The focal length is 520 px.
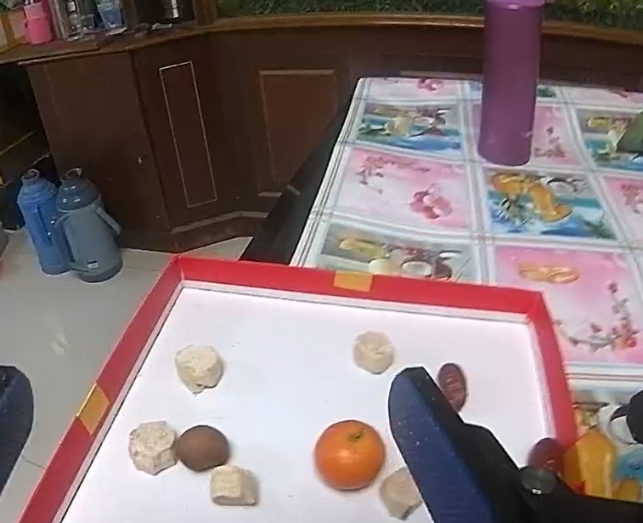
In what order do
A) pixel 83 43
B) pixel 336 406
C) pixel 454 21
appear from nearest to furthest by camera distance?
1. pixel 336 406
2. pixel 454 21
3. pixel 83 43

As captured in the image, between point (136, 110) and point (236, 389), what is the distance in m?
1.342

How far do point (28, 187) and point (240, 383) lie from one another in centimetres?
154.0

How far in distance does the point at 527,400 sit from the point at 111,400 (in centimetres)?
24.8

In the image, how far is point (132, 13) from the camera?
1402 mm

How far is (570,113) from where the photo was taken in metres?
0.623

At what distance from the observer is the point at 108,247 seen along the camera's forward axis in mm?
1606

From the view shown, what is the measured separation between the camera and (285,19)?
4.410 ft

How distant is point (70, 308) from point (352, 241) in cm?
137.3

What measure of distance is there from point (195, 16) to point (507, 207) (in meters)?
1.282

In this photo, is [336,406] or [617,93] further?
[617,93]

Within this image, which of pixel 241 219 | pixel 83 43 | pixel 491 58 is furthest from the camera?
pixel 241 219

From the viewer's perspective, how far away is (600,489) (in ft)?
0.810

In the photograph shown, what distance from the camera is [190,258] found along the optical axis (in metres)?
0.362

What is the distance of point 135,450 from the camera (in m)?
0.245

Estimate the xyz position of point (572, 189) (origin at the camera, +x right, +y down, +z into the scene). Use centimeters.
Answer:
(26.8, -7.0, 50.6)

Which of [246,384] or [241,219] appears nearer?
[246,384]

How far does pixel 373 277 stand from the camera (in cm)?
35.0

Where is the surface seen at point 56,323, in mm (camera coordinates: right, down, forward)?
(-813, 204, 1473)

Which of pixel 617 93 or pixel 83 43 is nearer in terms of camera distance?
pixel 617 93

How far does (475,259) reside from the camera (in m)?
0.420

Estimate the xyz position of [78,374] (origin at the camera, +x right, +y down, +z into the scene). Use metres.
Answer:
(-0.657, 0.323, 1.313)

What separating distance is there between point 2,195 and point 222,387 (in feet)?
6.484
